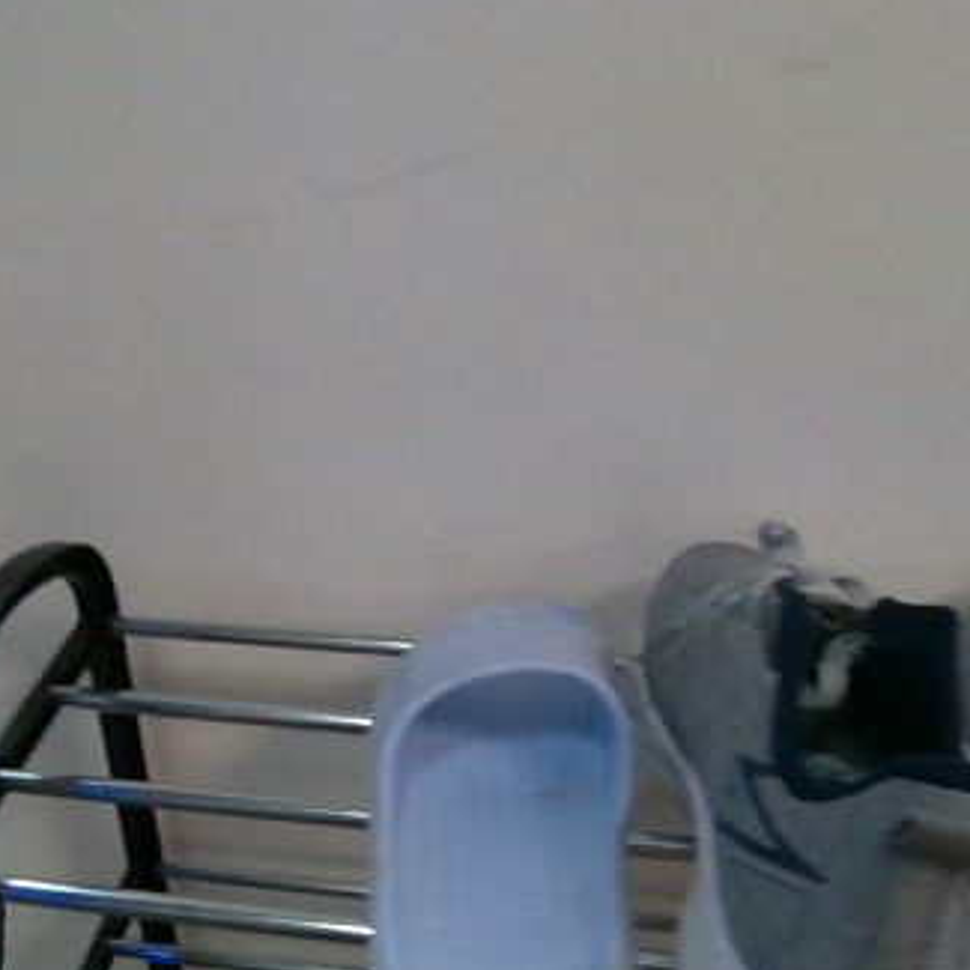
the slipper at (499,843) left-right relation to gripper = right
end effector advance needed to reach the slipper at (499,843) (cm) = 25.8
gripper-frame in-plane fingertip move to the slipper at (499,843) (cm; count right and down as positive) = (2.7, 20.5)
